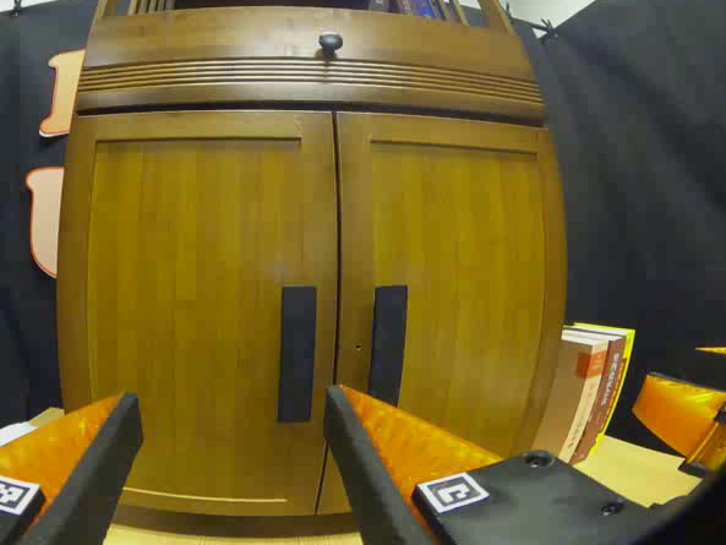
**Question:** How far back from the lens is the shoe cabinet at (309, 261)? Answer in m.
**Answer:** Roughly 0.341 metres.

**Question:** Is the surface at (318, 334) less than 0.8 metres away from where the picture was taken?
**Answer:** Yep.

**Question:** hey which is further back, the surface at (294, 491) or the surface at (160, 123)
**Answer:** The surface at (294, 491).

